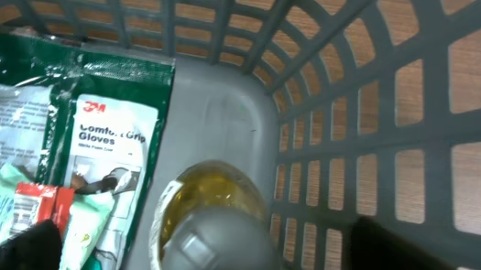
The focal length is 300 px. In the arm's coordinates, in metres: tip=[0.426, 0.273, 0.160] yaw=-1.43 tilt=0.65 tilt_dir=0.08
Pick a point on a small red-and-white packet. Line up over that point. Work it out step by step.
Small red-and-white packet: pixel (36, 204)
Spot straight below the gripper: (202, 234)
Error right in the picture ~ -0.099 m
Error up in the picture ~ 0.003 m
Picture right, in the arm's axes = (cos(yaw), sin(yaw)) = (cos(-1.43), sin(-1.43)) = (0.140, -0.990)
Picture up, in the arm's axes = (-sin(yaw), cos(yaw)) = (0.990, 0.140)
Move = error right * picture right + error up * picture up = -0.099 * (0.140, -0.990) + 0.003 * (0.990, 0.140) = (-0.011, 0.098) m
Target = tip + move = (0.426, 0.273) + (-0.011, 0.098) = (0.415, 0.371) m
Length of the move = sqrt((-0.011)**2 + 0.098**2) = 0.099 m
Already lined up (within 0.02 m)? 0.099 >= 0.02, so no
